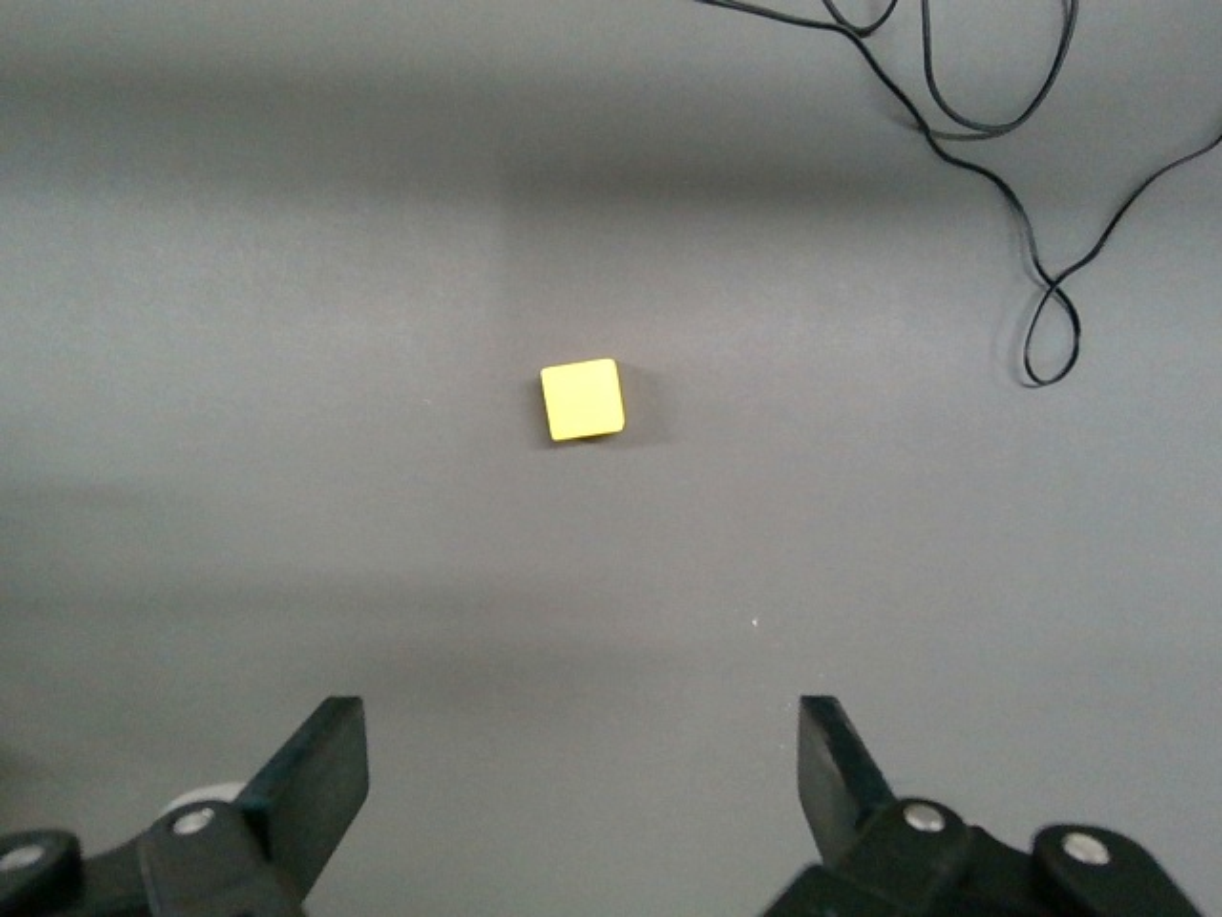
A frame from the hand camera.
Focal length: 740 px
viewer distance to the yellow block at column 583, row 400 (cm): 51.0
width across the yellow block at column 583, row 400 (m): 0.051
